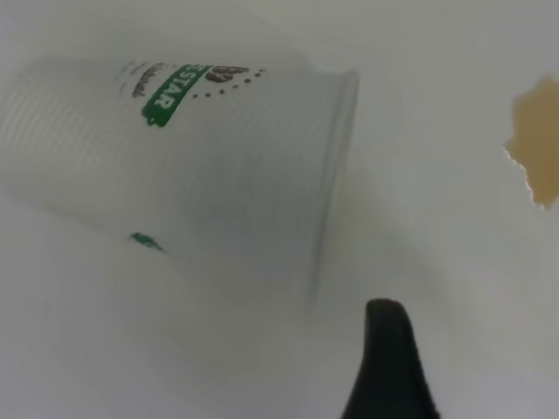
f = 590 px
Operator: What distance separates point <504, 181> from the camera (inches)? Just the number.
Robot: 12.1
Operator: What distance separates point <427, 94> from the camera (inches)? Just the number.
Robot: 12.0
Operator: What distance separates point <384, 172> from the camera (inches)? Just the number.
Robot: 12.1
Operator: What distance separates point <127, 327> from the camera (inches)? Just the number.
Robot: 12.0
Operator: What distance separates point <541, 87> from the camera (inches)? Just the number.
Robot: 11.8
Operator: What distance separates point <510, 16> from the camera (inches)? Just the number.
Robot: 11.7
